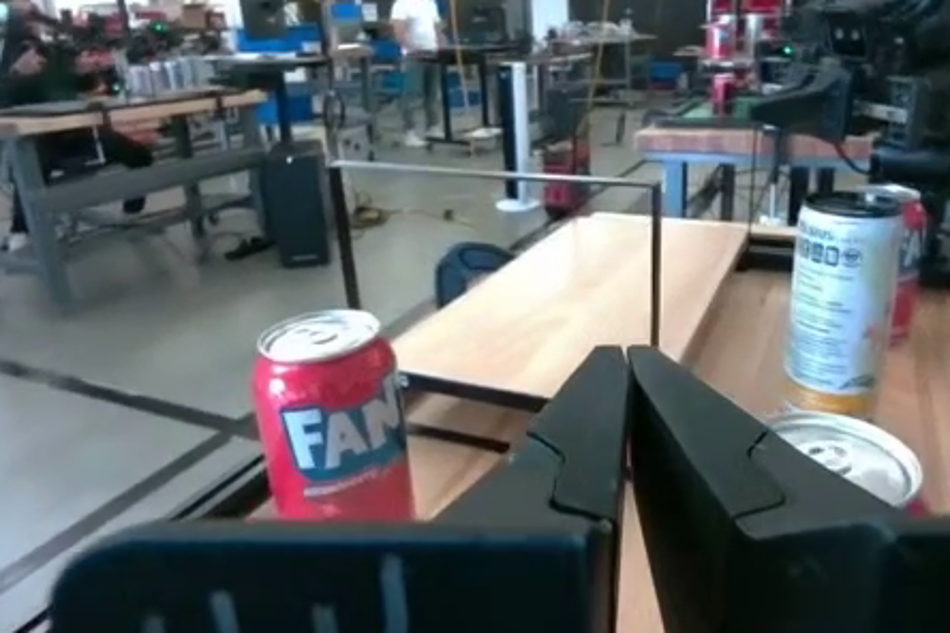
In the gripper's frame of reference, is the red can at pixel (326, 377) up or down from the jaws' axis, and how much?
94 millimetres down.
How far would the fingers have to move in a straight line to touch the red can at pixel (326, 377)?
221 millimetres.
